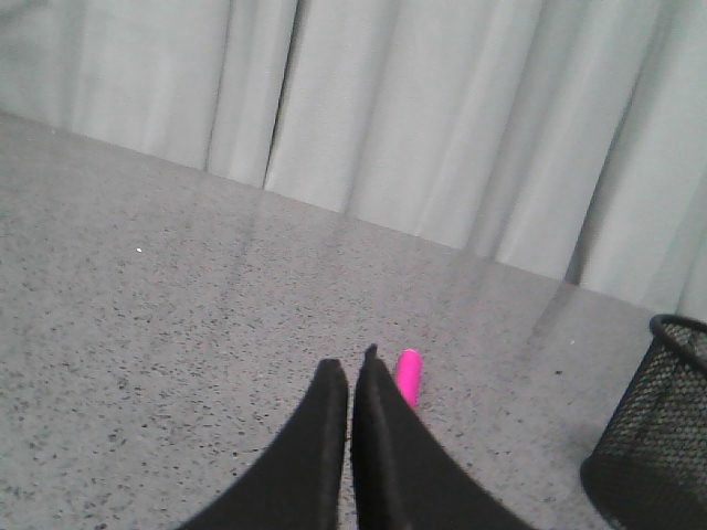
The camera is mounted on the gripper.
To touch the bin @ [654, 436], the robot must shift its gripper 151mm to the right, 113mm down and 122mm forward.
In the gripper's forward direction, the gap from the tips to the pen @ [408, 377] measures 172mm.
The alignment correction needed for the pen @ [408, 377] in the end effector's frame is 34mm to the right and 113mm down.
